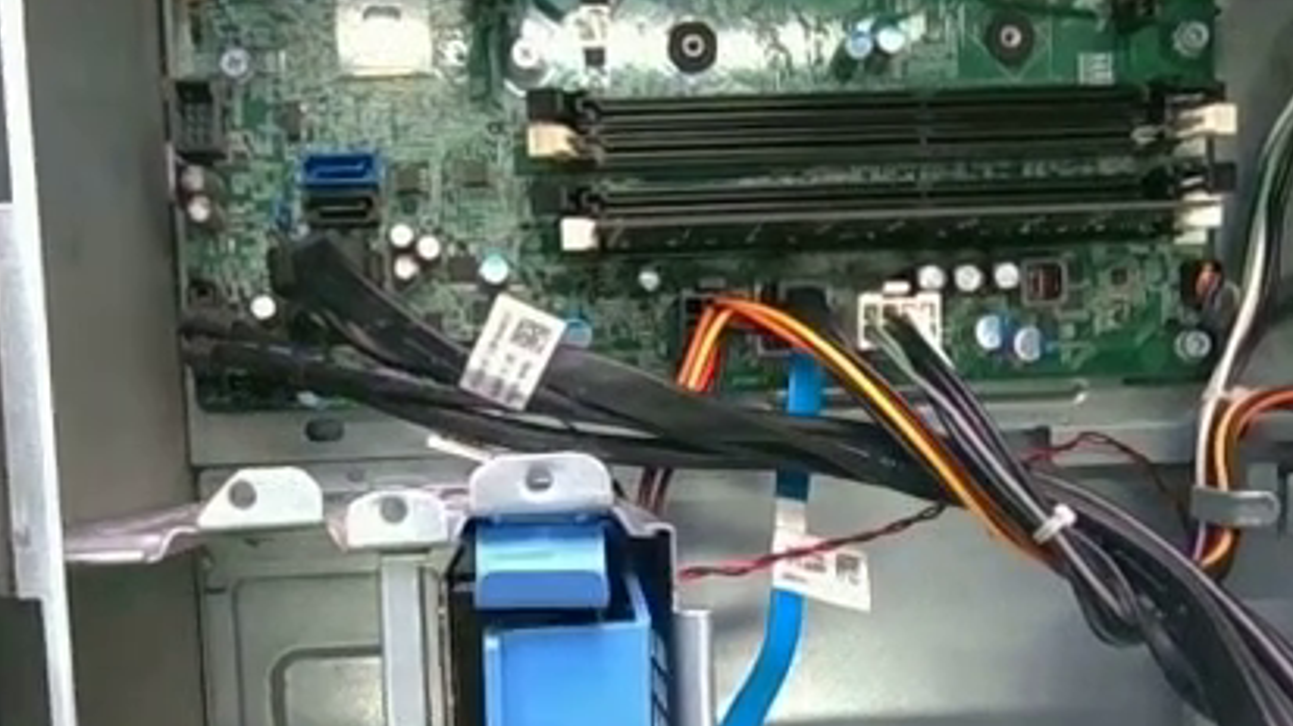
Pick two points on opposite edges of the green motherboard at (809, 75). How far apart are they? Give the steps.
Actual size ≈ 24.3 cm
Edge pixels: (170, 75), (1213, 75)
Size in the image = 1213 - 170 = 1043 px
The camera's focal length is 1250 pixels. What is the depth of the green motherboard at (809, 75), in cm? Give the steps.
Depth = focal length × actual size / size in the image = 1250 × 24.3 / 1043 = 29.1 cm
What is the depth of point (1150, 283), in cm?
29.5
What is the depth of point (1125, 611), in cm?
24.0
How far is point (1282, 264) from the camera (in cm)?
30.3
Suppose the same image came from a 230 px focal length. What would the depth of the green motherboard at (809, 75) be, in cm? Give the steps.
Depth = focal length × actual size / size in the image = 230 × 24.3 / 1043 = 5.4 cm
